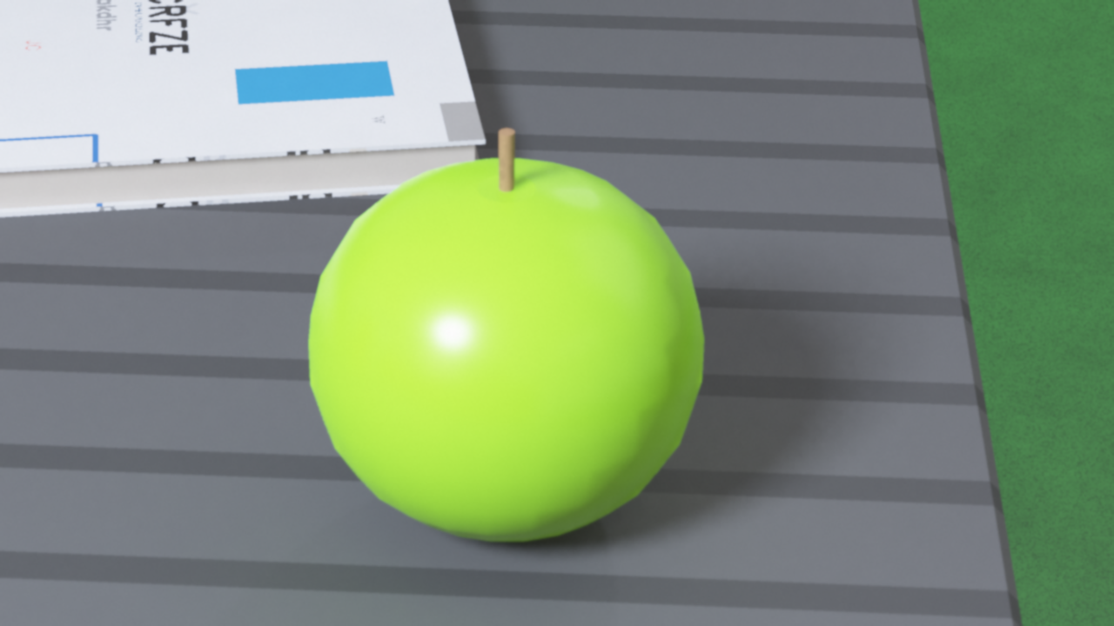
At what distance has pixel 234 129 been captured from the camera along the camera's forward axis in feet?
1.751

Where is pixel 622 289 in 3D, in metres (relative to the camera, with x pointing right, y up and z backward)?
(0.010, 0.004, -0.403)

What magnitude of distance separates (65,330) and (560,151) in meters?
0.119

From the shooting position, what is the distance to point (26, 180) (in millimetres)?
522

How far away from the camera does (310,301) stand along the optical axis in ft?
1.631

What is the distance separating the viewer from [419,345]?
1.304ft

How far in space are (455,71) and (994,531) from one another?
0.588 feet

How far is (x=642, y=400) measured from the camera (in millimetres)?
404

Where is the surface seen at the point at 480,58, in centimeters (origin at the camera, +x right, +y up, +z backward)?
(-1.7, 5.8, -58.9)

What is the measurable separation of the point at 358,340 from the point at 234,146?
0.439ft

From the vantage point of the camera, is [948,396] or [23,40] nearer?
[948,396]

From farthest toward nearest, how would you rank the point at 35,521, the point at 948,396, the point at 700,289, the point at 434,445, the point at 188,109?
the point at 188,109
the point at 700,289
the point at 948,396
the point at 35,521
the point at 434,445

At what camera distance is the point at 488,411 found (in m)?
0.396

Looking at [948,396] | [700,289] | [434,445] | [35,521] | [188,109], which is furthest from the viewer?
[188,109]

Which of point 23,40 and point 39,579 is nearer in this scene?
point 39,579

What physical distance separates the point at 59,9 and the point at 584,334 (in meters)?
0.231

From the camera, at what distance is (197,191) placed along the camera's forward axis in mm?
529

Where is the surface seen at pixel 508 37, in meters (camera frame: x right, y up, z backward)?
(-0.011, 0.064, -0.599)

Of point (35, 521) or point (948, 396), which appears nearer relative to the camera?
point (35, 521)

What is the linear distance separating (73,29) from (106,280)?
93 mm

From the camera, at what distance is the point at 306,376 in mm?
474

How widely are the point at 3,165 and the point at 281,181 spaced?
56 millimetres

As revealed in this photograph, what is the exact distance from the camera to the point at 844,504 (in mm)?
442
